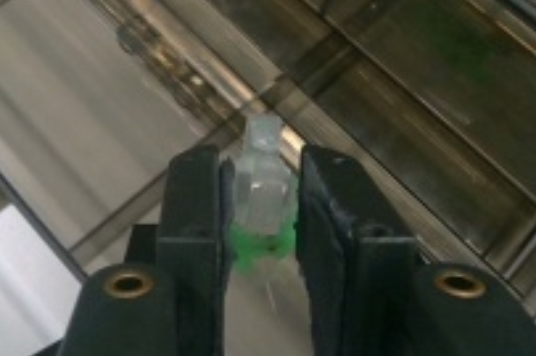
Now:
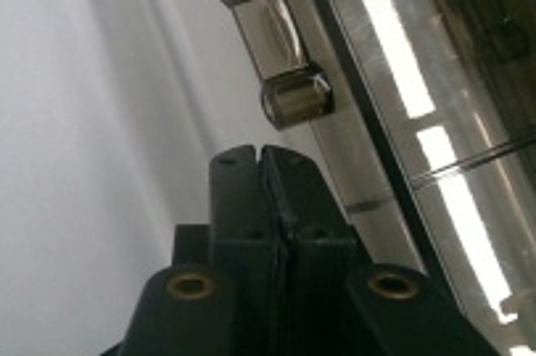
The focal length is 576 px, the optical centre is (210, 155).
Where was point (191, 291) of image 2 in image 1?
on the gripper
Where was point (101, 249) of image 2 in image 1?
out of view
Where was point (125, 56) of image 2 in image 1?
out of view
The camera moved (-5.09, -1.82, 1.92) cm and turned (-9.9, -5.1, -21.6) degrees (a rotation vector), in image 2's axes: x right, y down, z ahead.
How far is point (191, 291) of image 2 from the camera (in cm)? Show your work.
In image 1: it moves with the camera, so can't triangulate
Depth ≈ 6.8 cm
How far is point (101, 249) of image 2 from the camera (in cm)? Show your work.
In image 1: out of view, so can't triangulate
Depth ≈ 14.1 cm
